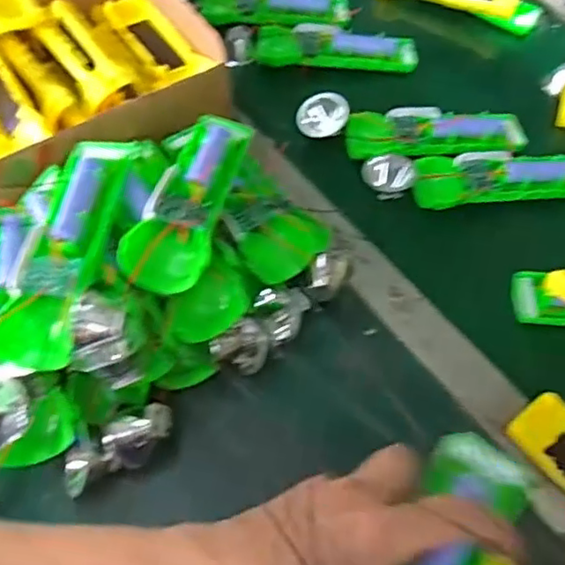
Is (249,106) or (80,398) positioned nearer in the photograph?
(80,398)

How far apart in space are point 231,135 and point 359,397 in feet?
0.722

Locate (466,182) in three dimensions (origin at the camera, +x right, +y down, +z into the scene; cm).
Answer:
(15.9, -8.6, 51.5)

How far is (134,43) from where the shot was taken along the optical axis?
573mm

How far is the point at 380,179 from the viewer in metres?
0.523

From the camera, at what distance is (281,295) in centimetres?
44.1

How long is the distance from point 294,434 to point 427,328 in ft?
0.419

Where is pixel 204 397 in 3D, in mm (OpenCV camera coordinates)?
(-57, 84, 448)

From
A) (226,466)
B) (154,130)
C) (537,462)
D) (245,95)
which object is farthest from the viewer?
(245,95)

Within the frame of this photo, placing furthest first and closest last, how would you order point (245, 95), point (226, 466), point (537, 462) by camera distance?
1. point (245, 95)
2. point (226, 466)
3. point (537, 462)

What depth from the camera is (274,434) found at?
0.458 metres

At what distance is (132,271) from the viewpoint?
0.370 metres

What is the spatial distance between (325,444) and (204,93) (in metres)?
0.299

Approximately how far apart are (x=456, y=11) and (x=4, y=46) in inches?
19.46

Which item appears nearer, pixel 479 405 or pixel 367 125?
pixel 479 405

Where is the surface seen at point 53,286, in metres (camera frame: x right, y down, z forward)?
(-0.137, 0.002, 0.362)

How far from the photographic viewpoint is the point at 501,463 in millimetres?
325

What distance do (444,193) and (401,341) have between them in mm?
141

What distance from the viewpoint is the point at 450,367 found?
0.445 metres

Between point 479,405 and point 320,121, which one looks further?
point 320,121

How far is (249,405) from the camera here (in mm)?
458

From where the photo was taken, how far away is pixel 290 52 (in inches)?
24.17

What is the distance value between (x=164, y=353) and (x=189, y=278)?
2.15 inches
